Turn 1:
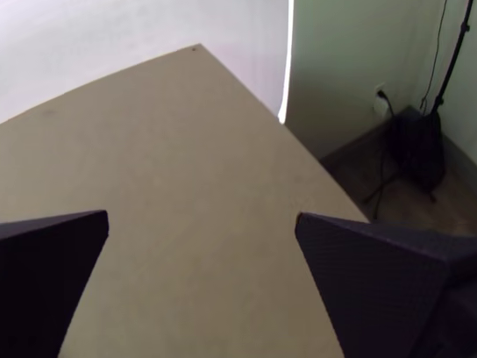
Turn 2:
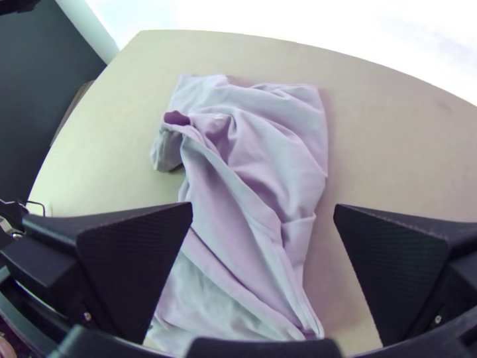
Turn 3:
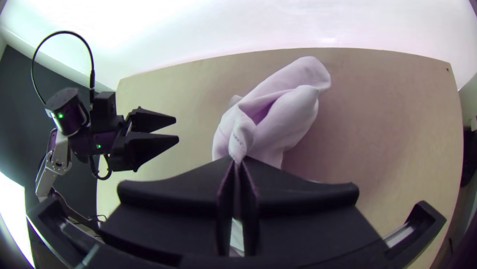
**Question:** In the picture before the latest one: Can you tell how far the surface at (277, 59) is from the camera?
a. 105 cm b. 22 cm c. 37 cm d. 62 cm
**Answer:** c

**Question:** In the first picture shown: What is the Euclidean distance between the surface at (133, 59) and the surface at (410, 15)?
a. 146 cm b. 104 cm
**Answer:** b

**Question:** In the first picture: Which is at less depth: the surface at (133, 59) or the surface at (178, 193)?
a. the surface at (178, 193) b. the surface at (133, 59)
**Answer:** a

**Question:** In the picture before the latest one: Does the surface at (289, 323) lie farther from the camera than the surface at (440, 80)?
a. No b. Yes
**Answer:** a

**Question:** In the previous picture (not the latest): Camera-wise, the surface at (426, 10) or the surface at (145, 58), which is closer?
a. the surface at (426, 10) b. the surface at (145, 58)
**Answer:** a

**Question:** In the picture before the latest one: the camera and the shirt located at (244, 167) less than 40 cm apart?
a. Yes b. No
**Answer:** a

